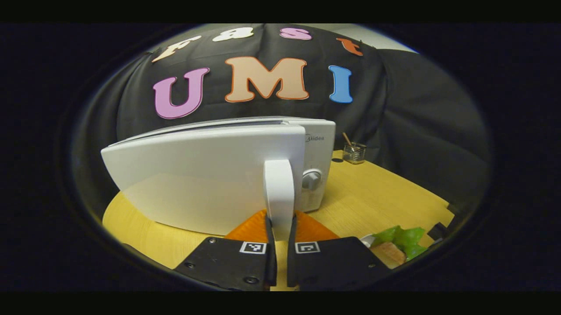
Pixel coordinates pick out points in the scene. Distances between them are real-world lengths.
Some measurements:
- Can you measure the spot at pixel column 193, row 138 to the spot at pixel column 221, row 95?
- About 474 mm.
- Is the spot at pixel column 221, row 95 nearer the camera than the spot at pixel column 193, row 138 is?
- No.
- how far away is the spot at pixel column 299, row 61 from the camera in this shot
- About 467 mm.
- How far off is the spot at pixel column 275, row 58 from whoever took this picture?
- About 443 mm.
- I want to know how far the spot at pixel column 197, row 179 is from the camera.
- About 134 mm.
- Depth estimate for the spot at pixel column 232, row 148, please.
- About 122 mm.
